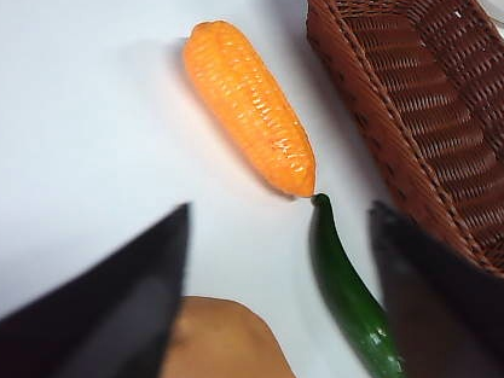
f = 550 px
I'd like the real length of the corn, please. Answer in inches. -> Estimated 5.3 inches.
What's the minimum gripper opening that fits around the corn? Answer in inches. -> I'd put it at 1.7 inches.
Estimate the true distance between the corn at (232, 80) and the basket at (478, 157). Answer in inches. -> Roughly 9.1 inches.
